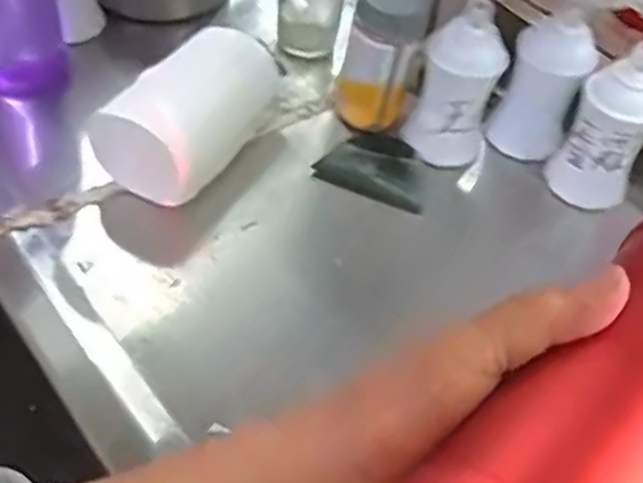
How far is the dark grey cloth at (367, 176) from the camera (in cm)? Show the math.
Edge pixels: (312, 164), (423, 205)
Actual size ~ 8.8 cm
Size in the image = sqrt((423 - 312)**2 + (205 - 164)**2) = 118 px
Focal length ~ 770 px
Depth = focal length * actual size / size in the image = 770 * 8.8 / 118 = 57.4 cm
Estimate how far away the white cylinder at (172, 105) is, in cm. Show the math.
Edge pixels: (113, 181), (270, 52)
Actual size ~ 14.3 cm
Size in the image = sqrt((270 - 113)**2 + (181 - 52)**2) = 203 px
Depth = focal length * actual size / size in the image = 770 * 14.3 / 203 = 54.2 cm
